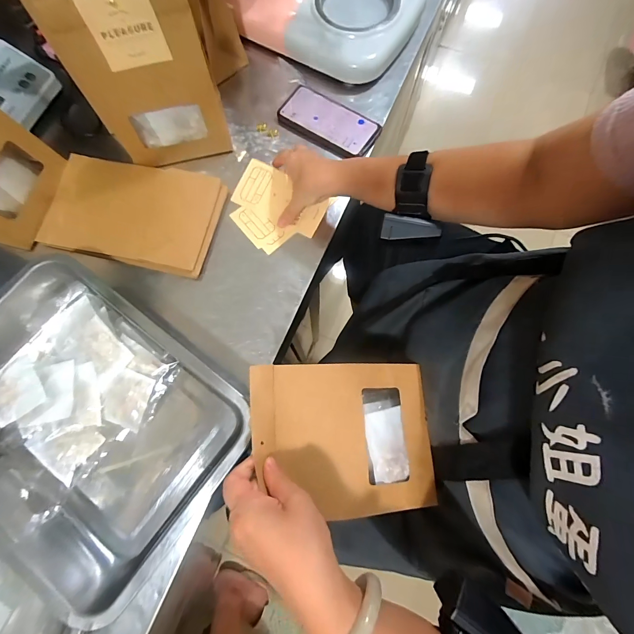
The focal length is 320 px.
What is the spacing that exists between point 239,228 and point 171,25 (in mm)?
236

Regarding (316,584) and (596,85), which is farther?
(596,85)

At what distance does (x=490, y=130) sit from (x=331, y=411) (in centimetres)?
201.4

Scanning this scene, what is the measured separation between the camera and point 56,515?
38.0cm

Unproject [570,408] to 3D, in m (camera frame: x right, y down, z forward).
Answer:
(0.159, 0.057, 0.201)

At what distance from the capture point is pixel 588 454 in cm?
18.8

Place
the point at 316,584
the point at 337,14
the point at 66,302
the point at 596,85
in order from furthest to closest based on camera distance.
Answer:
the point at 596,85 > the point at 337,14 > the point at 66,302 > the point at 316,584

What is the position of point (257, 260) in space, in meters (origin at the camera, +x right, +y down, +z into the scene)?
(-0.086, -0.082, 0.467)

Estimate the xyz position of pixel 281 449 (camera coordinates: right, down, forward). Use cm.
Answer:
(-3.5, 12.9, 31.4)

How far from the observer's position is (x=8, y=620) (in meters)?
0.32

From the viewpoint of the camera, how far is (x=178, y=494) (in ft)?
1.27

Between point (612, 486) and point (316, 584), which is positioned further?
point (316, 584)

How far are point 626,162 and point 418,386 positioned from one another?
25.5cm

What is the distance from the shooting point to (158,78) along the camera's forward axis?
0.41 m

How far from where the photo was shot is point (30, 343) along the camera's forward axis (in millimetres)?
426

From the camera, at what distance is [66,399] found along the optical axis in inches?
15.37

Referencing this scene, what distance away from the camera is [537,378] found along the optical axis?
0.750ft

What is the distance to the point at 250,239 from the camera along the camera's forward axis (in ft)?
1.56

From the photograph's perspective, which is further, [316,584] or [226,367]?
[226,367]

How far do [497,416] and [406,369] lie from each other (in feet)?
0.38

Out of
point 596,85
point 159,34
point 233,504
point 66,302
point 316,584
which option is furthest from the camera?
point 596,85

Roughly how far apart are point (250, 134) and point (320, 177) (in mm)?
203

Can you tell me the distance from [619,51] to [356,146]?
6.565 ft
